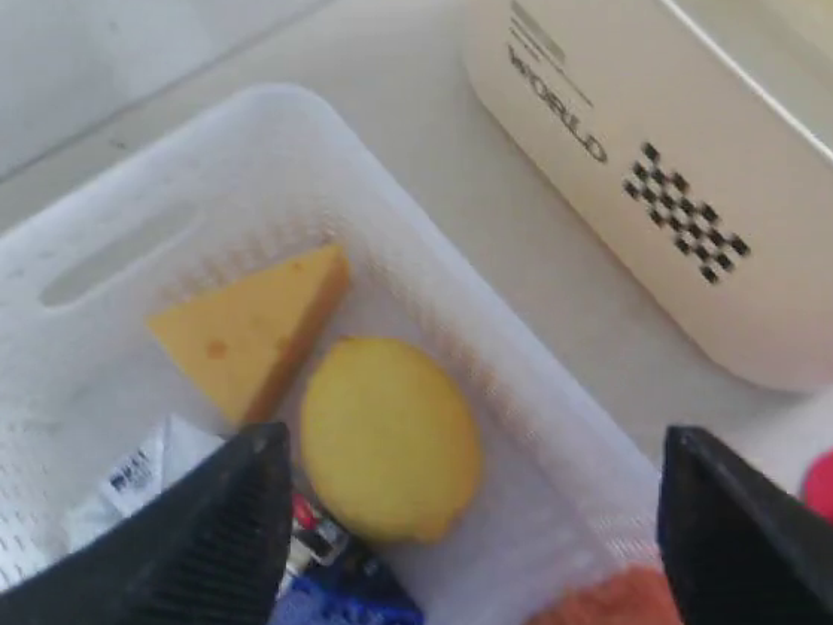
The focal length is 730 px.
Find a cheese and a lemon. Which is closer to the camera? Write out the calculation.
Cheese: at (245, 337), depth ≈ 24.4 cm
Lemon: at (391, 436), depth ≈ 21.8 cm
Comparison: 21.8 < 24.4
Closer: lemon
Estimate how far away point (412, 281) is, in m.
0.24
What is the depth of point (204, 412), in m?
0.27
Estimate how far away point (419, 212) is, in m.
0.21
